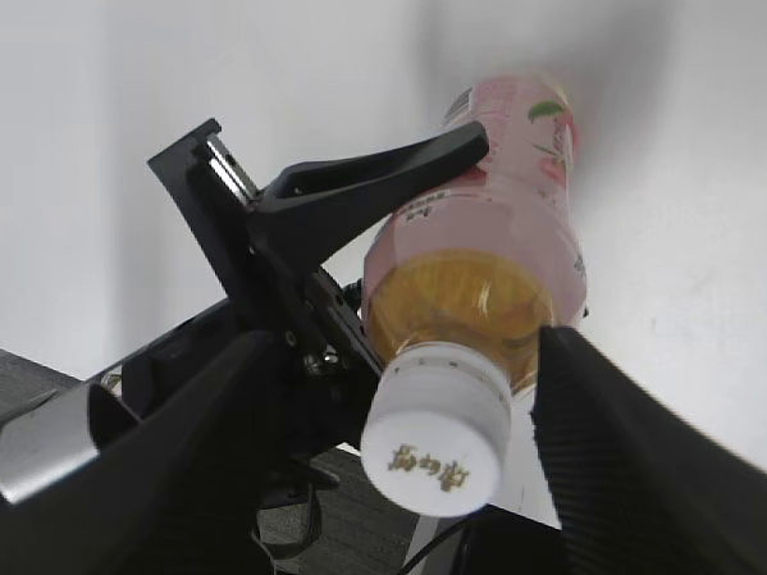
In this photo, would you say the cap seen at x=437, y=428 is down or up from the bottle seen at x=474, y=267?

down

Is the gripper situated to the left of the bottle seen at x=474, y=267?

yes

